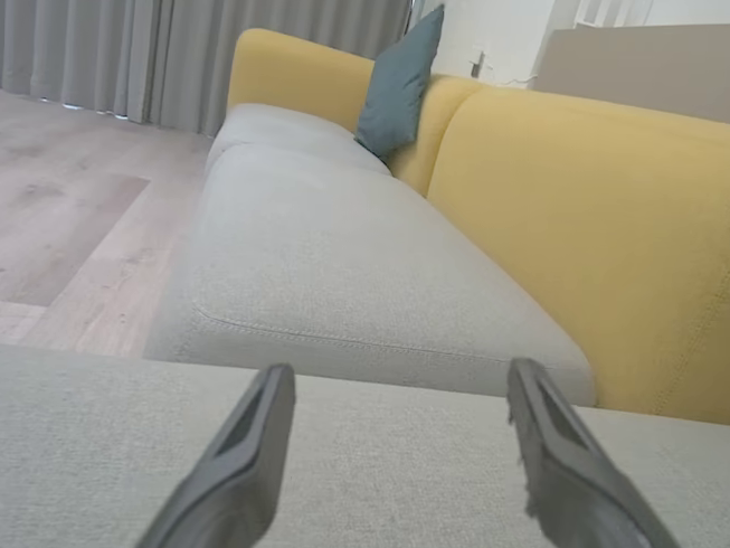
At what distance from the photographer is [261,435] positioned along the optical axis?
84mm

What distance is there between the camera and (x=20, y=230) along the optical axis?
4.897ft

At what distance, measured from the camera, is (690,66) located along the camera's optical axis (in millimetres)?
1161

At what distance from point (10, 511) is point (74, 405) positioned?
0.095m

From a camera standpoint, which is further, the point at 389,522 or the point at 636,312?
the point at 636,312

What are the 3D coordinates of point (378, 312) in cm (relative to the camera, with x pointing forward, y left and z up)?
(64.7, -1.6, -4.6)

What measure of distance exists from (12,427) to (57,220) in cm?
150.9

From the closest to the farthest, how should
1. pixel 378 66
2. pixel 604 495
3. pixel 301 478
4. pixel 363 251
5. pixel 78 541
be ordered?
pixel 604 495
pixel 78 541
pixel 301 478
pixel 363 251
pixel 378 66

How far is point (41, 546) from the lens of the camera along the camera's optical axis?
234mm

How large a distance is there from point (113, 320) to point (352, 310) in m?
0.740

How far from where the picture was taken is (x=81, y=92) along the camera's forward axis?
336.9cm

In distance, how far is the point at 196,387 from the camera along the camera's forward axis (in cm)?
39.0

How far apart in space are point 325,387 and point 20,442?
0.207m

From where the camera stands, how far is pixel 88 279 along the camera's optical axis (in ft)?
4.351

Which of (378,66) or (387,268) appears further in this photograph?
(378,66)

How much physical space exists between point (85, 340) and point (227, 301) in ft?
2.001

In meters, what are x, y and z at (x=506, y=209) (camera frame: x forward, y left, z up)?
(1.142, -0.296, 0.133)

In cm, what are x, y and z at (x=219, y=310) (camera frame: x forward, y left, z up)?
(59.3, 15.4, -4.0)

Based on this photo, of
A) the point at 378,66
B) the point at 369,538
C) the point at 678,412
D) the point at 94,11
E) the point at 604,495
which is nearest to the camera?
the point at 604,495

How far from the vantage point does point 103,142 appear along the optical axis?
2.710 m

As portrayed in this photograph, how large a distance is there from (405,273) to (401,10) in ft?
10.612

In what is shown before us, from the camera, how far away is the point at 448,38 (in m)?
2.716

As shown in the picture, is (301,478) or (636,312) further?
(636,312)
